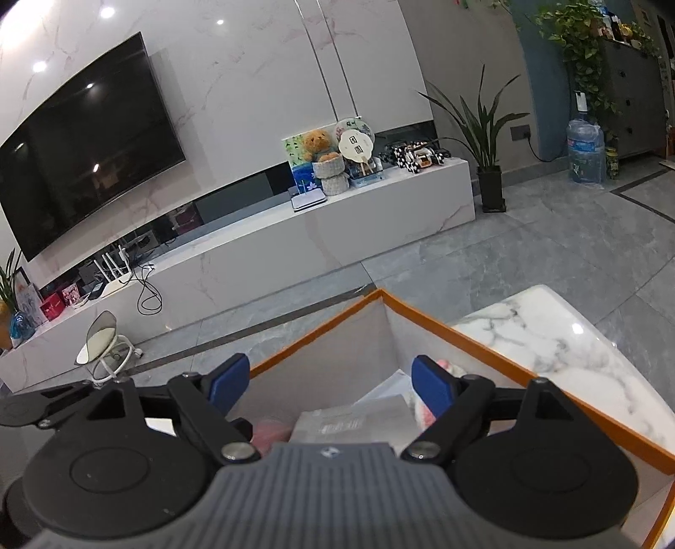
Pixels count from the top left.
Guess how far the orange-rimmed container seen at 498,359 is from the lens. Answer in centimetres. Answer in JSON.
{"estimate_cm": 19.0}
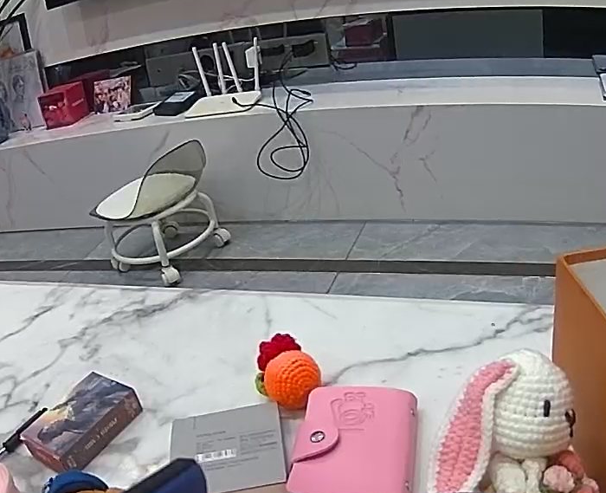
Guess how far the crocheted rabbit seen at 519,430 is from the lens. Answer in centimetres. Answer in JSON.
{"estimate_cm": 30.1}
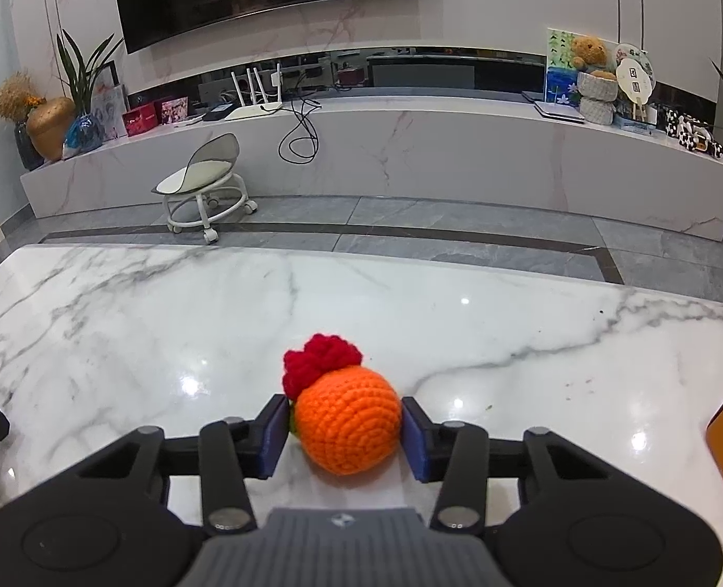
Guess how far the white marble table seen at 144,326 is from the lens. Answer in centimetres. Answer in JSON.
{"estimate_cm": 24.1}
